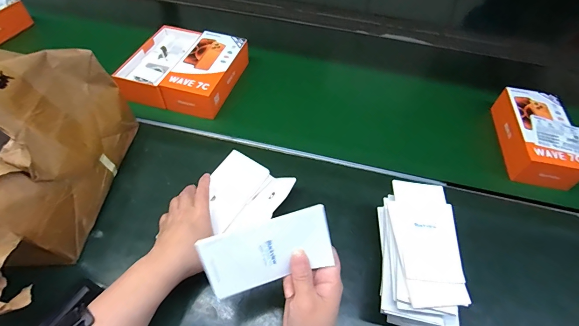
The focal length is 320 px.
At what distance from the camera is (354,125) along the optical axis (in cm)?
62.6

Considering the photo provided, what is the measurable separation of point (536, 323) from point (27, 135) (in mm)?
642

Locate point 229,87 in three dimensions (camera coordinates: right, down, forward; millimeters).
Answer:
(-114, -143, 613)

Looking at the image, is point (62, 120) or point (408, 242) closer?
point (408, 242)

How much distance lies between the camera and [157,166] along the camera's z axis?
51.6cm

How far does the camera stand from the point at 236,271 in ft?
1.008

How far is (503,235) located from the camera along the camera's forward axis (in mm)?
451

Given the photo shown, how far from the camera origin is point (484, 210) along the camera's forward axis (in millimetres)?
473

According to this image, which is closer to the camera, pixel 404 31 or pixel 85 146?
pixel 85 146

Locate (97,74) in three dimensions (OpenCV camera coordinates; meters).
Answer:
(-0.267, -0.123, 0.452)

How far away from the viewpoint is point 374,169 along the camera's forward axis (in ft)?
1.709

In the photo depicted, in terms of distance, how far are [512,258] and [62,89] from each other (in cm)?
63.5

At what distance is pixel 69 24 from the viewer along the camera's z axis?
32.05 inches

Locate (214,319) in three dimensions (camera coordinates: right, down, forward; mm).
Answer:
(-91, 189, 393)

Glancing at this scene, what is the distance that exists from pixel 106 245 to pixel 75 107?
0.190 m

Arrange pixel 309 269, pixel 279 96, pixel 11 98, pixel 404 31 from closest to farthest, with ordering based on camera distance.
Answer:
pixel 309 269 < pixel 11 98 < pixel 279 96 < pixel 404 31

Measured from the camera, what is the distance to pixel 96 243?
45.3 cm

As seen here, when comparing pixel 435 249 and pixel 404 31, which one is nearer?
pixel 435 249

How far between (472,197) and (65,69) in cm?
59.5

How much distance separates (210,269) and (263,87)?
17.11 inches

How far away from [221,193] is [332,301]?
23.5 centimetres

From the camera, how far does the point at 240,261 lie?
12.04 inches

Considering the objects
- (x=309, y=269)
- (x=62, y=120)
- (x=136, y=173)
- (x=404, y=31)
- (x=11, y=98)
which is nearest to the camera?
(x=309, y=269)
